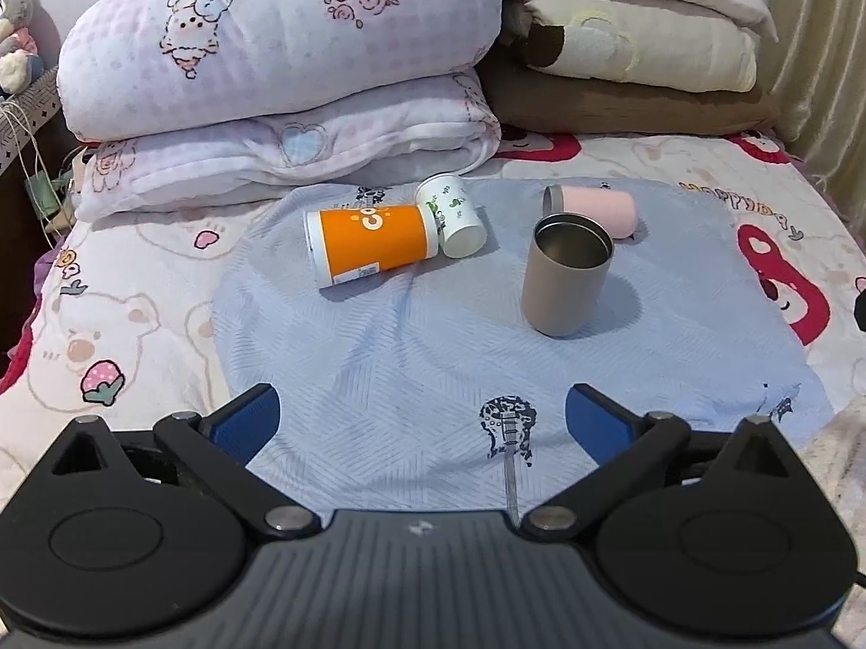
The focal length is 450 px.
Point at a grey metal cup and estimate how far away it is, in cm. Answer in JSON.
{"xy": [570, 252], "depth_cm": 40.4}
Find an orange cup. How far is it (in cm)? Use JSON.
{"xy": [350, 244], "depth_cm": 44.6}
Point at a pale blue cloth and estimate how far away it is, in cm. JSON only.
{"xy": [404, 377], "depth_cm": 40.8}
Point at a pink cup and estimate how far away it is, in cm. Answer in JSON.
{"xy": [610, 209], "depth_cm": 48.8}
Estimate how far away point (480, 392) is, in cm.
39.6
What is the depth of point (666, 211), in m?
0.561
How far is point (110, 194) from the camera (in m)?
0.529
